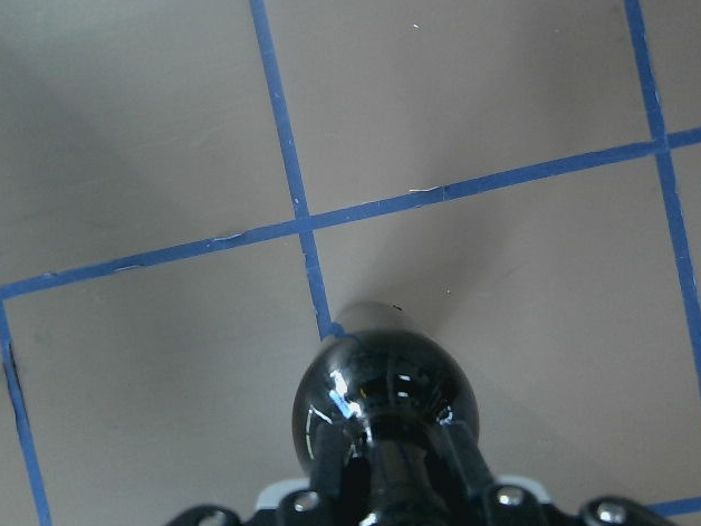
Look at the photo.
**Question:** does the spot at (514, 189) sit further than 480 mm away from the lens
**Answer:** no

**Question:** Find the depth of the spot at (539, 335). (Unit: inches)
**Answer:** approximately 13.6 in

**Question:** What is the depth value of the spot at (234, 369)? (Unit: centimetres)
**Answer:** approximately 37.0 cm

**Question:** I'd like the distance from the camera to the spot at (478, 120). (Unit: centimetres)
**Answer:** approximately 34.4 cm

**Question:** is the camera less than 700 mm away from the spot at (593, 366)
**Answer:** yes

